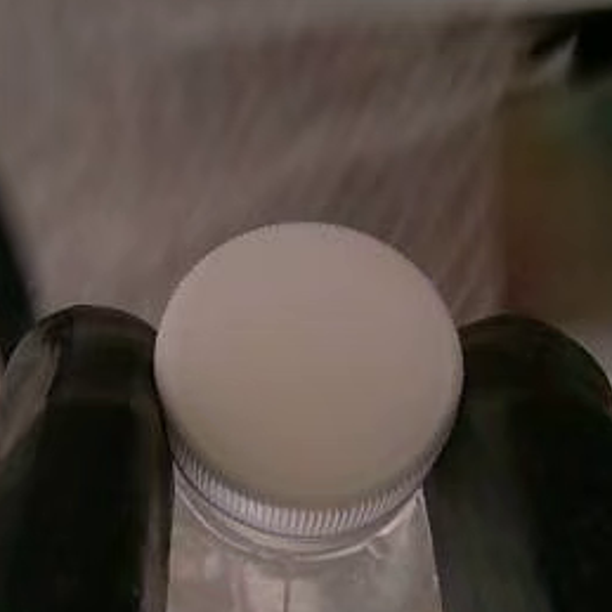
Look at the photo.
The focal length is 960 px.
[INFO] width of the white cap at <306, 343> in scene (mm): 27
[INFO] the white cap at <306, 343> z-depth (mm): 87
